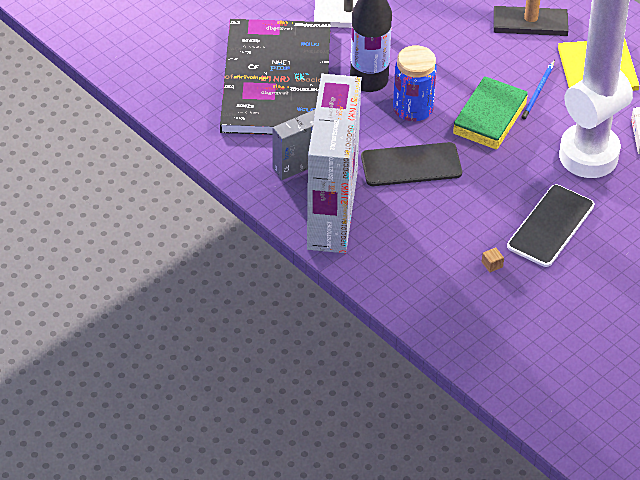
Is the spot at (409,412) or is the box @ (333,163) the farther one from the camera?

The spot at (409,412)

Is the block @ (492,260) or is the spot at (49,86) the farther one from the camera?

The spot at (49,86)

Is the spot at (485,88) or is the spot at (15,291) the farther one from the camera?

The spot at (15,291)

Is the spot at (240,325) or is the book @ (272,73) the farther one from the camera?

The spot at (240,325)

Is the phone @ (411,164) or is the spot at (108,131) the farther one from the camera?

The spot at (108,131)

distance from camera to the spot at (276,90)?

About 10.2ft

